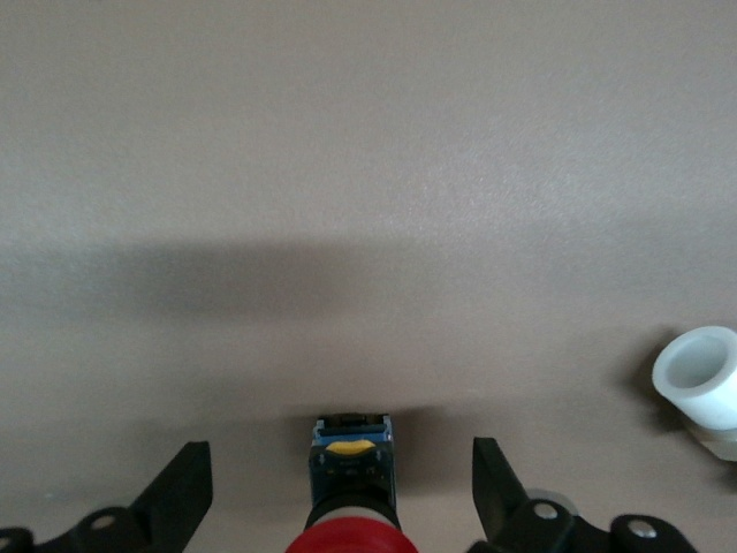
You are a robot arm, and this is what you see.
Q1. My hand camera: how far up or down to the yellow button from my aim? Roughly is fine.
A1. up by 7 millimetres

